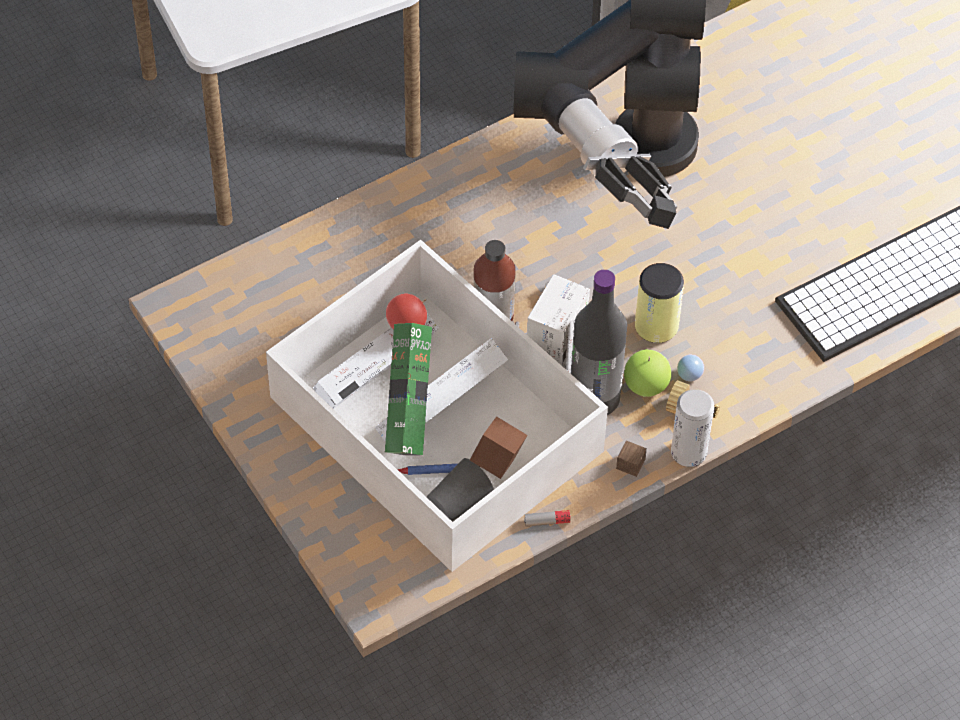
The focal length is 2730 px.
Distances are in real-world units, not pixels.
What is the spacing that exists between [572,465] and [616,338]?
0.205 metres

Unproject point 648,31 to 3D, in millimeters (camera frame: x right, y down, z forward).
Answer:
(253, -493, 4093)

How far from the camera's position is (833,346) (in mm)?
4085

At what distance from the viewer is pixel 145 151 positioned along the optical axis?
5.107 meters

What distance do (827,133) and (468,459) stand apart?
2.854ft

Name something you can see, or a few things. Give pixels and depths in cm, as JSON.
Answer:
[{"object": "can", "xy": [692, 427], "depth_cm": 388.9}, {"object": "box", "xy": [458, 380], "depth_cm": 394.6}]

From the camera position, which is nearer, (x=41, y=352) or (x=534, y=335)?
(x=534, y=335)

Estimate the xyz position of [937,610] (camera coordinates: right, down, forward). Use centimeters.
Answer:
(76.8, 42.0, 458.1)

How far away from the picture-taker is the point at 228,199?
495.7 centimetres

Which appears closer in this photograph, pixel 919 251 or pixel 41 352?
pixel 919 251

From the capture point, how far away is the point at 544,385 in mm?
4001

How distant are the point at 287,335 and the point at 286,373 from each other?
0.606ft

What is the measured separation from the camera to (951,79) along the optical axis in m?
4.398

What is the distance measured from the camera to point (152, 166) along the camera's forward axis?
5.088 metres

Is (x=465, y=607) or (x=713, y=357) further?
(x=465, y=607)

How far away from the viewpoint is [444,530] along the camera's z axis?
3807mm

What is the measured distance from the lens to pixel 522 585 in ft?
15.088

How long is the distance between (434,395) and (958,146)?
0.991m
